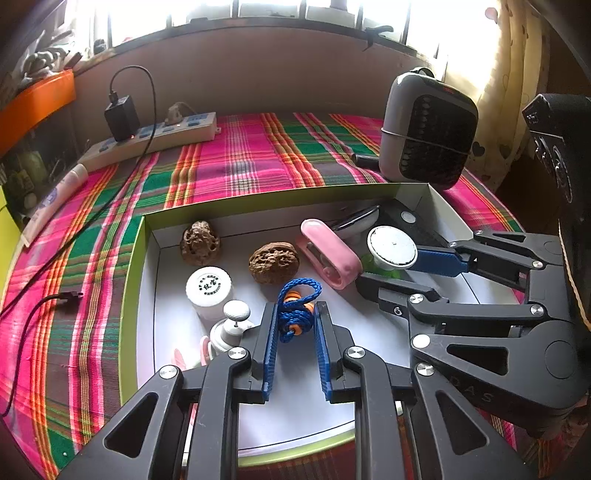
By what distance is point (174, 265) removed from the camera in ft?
0.474

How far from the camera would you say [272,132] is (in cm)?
31.3

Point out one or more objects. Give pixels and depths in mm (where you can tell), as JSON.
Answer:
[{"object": "white bottle", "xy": [209, 290], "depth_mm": 115}, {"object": "pink case", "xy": [332, 254], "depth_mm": 133}, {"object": "green-rimmed white box", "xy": [148, 266], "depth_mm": 126}, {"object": "tube", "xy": [55, 199]}]

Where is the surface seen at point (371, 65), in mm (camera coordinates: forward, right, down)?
(381, 178, -436)

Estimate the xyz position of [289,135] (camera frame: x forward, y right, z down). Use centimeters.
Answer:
(30.9, -0.9, -17.3)

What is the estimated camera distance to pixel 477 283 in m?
0.141

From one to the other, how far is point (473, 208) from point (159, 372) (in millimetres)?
351

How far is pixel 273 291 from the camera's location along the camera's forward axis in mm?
140

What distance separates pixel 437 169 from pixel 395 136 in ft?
0.215

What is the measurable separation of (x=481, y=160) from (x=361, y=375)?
0.785 meters

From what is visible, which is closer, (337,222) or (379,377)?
(379,377)

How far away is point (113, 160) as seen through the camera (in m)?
0.250

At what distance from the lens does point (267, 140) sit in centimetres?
29.1

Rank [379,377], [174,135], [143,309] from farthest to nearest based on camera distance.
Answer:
[174,135]
[143,309]
[379,377]

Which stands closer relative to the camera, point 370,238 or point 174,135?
point 370,238

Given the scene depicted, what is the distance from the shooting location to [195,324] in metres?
0.121

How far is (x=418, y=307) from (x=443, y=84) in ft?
0.759

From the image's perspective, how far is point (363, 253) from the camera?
0.163m
